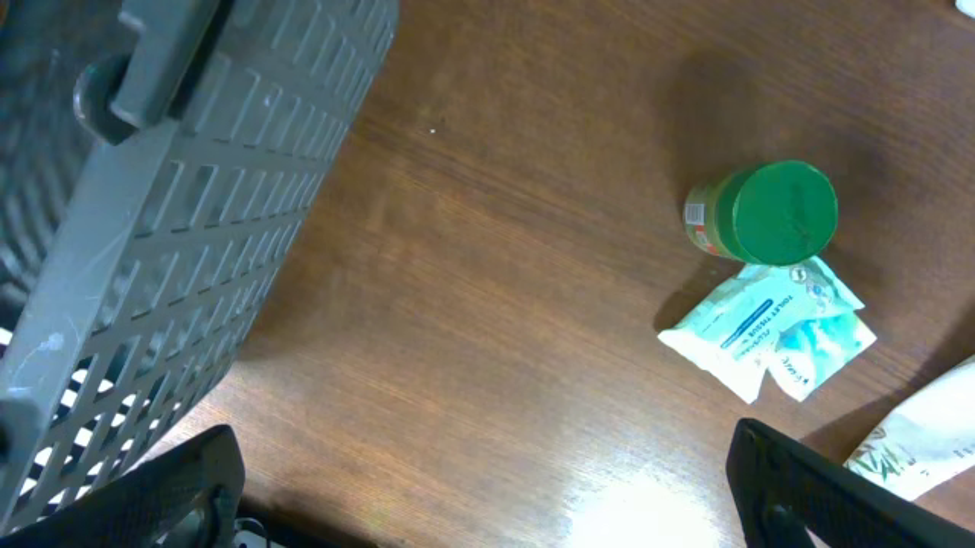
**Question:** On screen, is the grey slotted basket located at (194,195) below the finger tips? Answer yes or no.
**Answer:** No

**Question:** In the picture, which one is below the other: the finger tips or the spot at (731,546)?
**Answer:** The spot at (731,546)

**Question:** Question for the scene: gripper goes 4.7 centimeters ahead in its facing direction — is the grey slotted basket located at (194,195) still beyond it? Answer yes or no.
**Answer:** Yes

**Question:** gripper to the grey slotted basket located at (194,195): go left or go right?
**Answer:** Left

